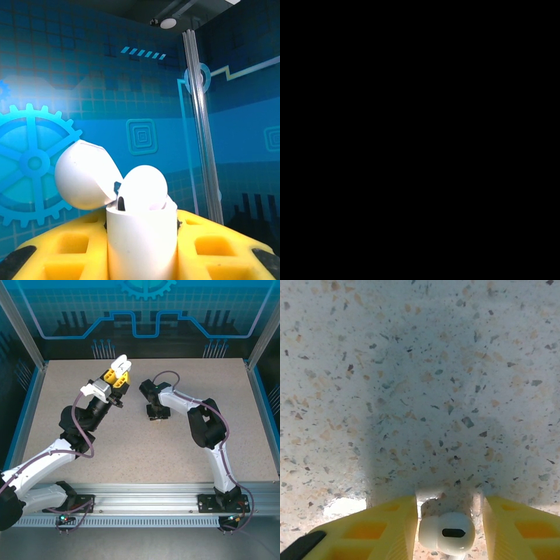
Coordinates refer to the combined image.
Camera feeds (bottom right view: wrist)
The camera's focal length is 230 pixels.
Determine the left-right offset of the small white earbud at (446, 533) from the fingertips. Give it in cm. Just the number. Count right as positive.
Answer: -0.1
